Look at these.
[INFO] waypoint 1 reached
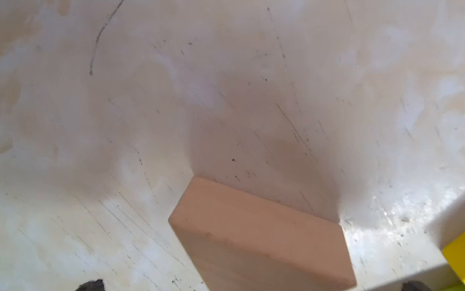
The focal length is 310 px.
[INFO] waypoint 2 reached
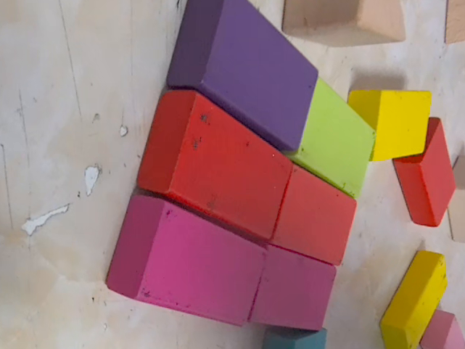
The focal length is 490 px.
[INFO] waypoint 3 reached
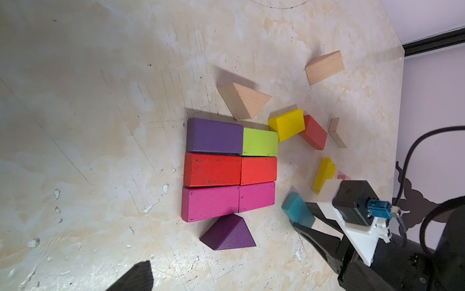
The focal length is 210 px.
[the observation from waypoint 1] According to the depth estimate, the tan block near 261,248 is 94 mm from the camera.
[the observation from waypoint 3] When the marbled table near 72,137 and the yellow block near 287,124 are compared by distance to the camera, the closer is the marbled table.
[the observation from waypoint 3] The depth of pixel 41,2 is 149 mm.
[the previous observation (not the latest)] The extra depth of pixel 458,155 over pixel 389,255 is 76 mm.
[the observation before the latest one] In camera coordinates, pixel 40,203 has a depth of 123 mm.
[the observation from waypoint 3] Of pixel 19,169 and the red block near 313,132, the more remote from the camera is the red block near 313,132.
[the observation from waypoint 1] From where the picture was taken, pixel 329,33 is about 97 mm away.
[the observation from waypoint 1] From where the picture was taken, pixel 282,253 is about 94 mm away.
